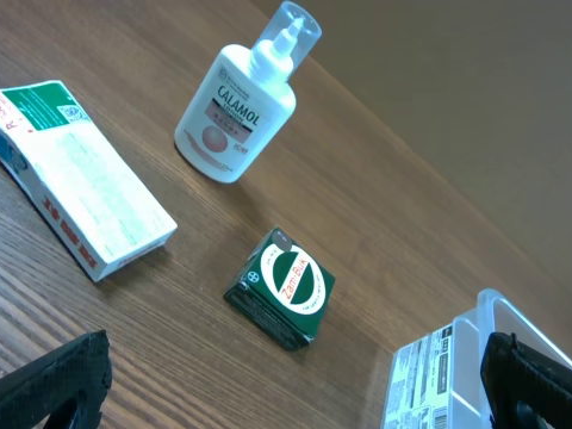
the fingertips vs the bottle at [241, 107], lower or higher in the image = lower
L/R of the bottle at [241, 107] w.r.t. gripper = left
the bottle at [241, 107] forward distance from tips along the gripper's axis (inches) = 7.7
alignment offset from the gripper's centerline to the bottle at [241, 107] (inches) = 1.5 to the left, 0.9 up
